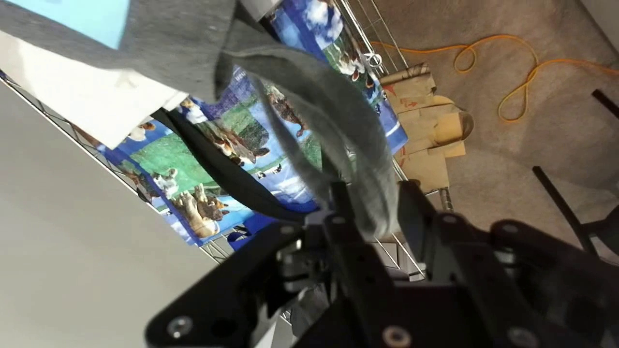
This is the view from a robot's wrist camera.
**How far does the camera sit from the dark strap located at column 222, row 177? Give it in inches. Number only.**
19.2

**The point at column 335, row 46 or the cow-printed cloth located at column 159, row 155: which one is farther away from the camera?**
cow-printed cloth located at column 159, row 155

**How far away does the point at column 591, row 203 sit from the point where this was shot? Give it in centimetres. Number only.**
172.3

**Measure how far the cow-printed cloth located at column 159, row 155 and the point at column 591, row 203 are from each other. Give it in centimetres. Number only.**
199.3

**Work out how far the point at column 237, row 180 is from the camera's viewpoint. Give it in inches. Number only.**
19.5

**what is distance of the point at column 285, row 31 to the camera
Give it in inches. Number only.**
14.2

